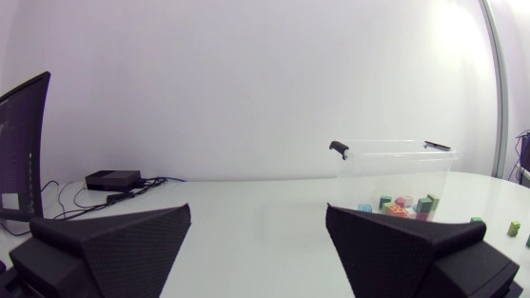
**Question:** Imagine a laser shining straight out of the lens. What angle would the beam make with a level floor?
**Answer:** About 10 degrees

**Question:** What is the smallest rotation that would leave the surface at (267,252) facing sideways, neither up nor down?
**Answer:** About 90 degrees

